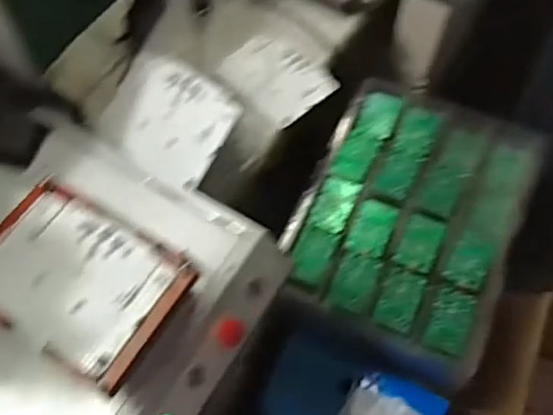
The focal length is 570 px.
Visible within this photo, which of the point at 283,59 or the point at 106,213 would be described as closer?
the point at 106,213

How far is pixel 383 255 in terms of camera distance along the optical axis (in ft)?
3.137

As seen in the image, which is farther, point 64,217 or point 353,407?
point 353,407

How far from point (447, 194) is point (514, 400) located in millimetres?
398

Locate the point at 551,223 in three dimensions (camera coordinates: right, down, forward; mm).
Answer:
(689, 39, 1451)

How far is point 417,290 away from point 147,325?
0.511 metres

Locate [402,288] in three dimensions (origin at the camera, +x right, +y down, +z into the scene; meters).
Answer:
(0.203, 0.131, 0.930)

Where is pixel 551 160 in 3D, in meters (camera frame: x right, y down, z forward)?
(0.670, -0.114, 1.411)

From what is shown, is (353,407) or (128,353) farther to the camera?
(353,407)

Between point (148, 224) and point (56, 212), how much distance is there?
0.102m

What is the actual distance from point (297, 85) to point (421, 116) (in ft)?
0.871

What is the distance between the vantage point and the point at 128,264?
1.946ft

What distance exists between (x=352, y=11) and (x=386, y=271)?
1.548ft

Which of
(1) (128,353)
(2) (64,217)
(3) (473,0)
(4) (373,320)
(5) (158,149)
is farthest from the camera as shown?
(3) (473,0)

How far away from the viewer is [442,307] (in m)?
0.903

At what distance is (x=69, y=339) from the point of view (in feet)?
1.836

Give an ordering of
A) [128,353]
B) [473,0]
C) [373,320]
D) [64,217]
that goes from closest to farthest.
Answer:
[128,353], [64,217], [373,320], [473,0]

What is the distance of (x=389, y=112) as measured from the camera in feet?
3.636

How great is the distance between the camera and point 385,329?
0.921m

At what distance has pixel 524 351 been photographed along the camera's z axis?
3.530 ft

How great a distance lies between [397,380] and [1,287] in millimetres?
653

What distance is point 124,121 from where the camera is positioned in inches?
31.07

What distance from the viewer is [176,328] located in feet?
2.034
